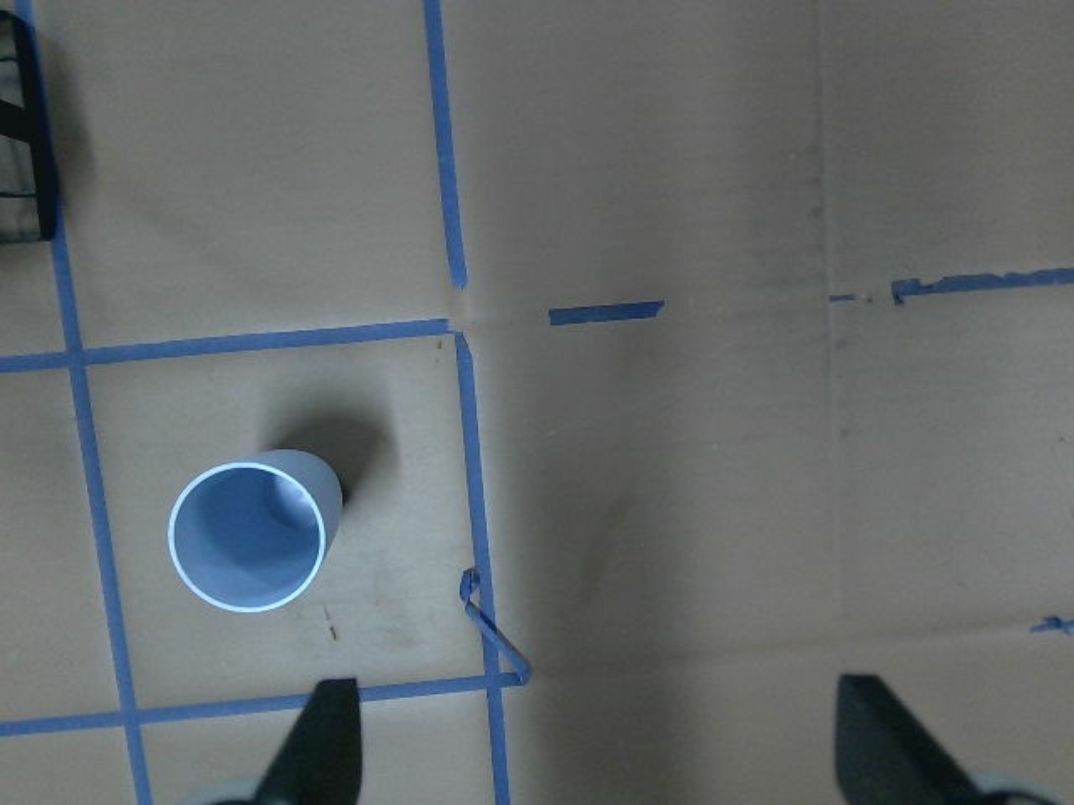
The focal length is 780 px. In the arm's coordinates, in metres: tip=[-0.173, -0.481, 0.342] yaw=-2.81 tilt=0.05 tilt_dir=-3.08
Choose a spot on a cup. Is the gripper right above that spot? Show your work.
Cup: pixel (252, 527)
Spot straight below the gripper: (534, 430)
Gap right in the picture ≈ -0.175 m
Gap up in the picture ≈ -0.054 m
Picture right, in the arm's axes = (cos(yaw), sin(yaw)) = (cos(-2.81), sin(-2.81)) = (-0.946, -0.326)
Picture up, in the arm's axes = (-sin(yaw), cos(yaw)) = (0.326, -0.946)
Move = gap right × picture right + gap up × picture up = -0.175 × (-0.946, -0.326) + (-0.054) × (0.326, -0.946) = (0.148, 0.108) m
Goal = tip + move = (-0.173, -0.481) + (0.148, 0.108) = (-0.025, -0.373) m
Length of the move = √(0.148² + 0.108²) = 0.183 m
Lined up (within 0.02 m)? 0.183 ≥ 0.02, so no
